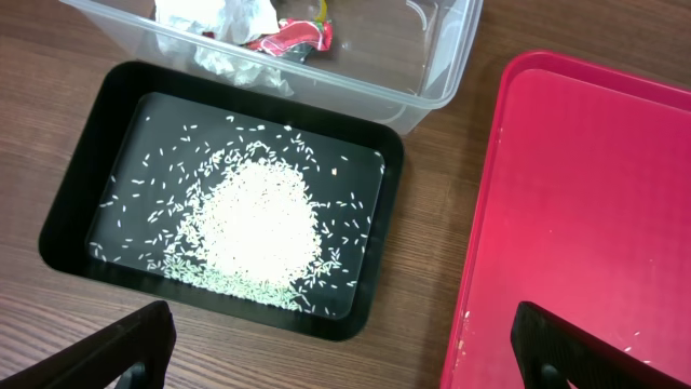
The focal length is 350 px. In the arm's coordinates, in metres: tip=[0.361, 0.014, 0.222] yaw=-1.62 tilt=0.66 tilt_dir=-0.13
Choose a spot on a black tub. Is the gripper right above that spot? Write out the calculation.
Black tub: at (66, 205)
Spot straight below the gripper: (329, 281)
Error right in the image: about -0.227 m
Error up in the image: about 0.062 m
Image right, in the arm's axes = (cos(yaw), sin(yaw)) = (cos(-1.62), sin(-1.62)) = (-0.049, -0.999)
Image up, in the arm's axes = (-sin(yaw), cos(yaw)) = (0.999, -0.049)
Move = error right * image right + error up * image up = -0.227 * (-0.049, -0.999) + 0.062 * (0.999, -0.049) = (0.073, 0.224) m
Goal = tip + move = (0.361, 0.014) + (0.073, 0.224) = (0.434, 0.238) m
Length of the move = sqrt(0.073^2 + 0.224^2) = 0.236 m
Lined up (within 0.02 m)? 0.236 >= 0.02, so no
